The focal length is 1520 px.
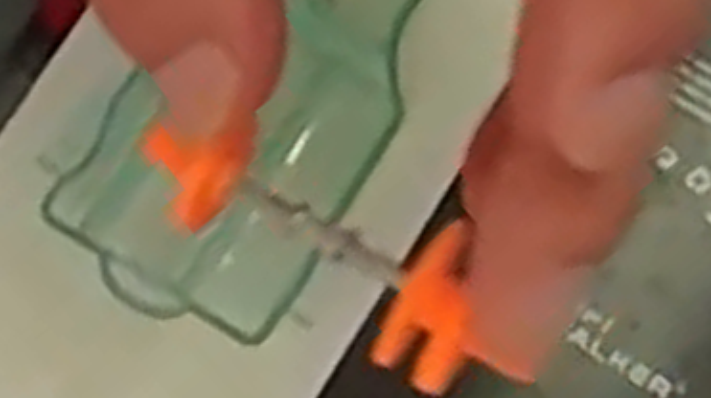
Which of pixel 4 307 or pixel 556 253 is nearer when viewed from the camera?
pixel 556 253

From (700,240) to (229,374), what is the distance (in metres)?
0.096

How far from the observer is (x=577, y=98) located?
0.552 feet

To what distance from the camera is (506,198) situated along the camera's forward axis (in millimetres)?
188

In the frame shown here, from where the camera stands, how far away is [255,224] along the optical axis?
0.297 metres

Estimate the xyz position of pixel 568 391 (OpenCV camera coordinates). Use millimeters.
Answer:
(42, 38, 298)

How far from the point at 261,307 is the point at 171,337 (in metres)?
0.019

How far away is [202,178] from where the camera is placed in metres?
0.207

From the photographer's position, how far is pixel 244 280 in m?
0.297

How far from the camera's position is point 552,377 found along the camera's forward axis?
0.299 metres

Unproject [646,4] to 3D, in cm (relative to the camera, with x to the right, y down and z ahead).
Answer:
(3.1, -2.1, 16.2)

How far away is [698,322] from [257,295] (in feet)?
0.284

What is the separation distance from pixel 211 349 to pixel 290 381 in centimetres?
1.7

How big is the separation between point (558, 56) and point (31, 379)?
17.3 centimetres

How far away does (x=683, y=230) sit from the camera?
0.990ft

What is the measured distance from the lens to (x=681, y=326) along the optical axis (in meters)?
0.299

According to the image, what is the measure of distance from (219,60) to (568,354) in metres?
0.127

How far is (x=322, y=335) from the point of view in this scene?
0.290 metres

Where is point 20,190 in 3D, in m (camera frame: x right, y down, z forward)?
(-0.067, -0.002, 0.313)
